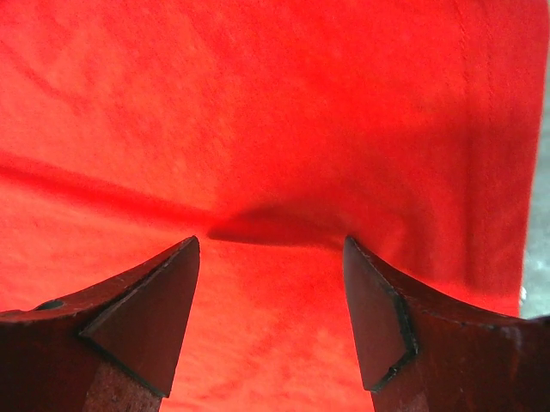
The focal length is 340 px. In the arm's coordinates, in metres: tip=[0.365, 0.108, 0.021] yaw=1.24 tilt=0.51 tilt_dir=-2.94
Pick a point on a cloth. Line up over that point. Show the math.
Cloth: pixel (270, 129)
Where the gripper would land: (276, 235)
Error right in the picture: about -0.002 m
Error up in the picture: about 0.050 m
Picture right, in the arm's axes = (cos(yaw), sin(yaw)) = (cos(1.24), sin(1.24)) = (0.325, 0.946)
Picture up, in the arm's axes = (-sin(yaw), cos(yaw)) = (-0.946, 0.325)
Move = error right * picture right + error up * picture up = -0.002 * (0.325, 0.946) + 0.050 * (-0.946, 0.325) = (-0.048, 0.014) m
New position = tip + move = (0.365, 0.108) + (-0.048, 0.014) = (0.317, 0.122) m
Length of the move = sqrt((-0.048)^2 + 0.014^2) = 0.050 m
Lined up to begin with (within 0.02 m)? 0.050 >= 0.02, so no
